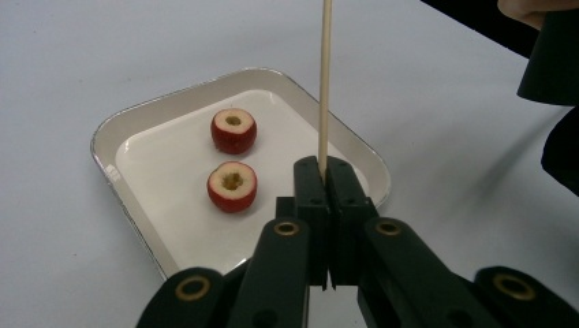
1. Is the 1.9 centimeters opening of the gripper too small for the red fruit slice near [232, 181]?
yes
2. Relative to the tray near [157, 157], where is the red fruit slice near [232, 181] along the camera's left/right, up/down and forward/back axes? Use centimetres. Positive means right and down and forward.
(+5.3, +1.4, -1.8)
